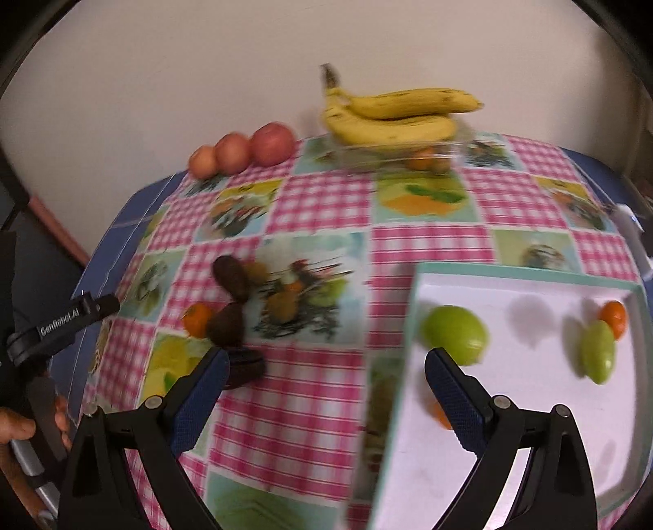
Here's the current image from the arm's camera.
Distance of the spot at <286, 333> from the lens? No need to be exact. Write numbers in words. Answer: Twenty-two centimetres.
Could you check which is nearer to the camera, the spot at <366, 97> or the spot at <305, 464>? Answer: The spot at <305, 464>.
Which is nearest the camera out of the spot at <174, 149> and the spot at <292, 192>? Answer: The spot at <292, 192>.
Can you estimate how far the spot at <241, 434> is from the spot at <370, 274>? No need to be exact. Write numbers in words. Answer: Eighteen centimetres.
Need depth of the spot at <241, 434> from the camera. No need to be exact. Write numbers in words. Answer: Seventeen centimetres.
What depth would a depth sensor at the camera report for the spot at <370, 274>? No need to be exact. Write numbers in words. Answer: Twenty-three centimetres.
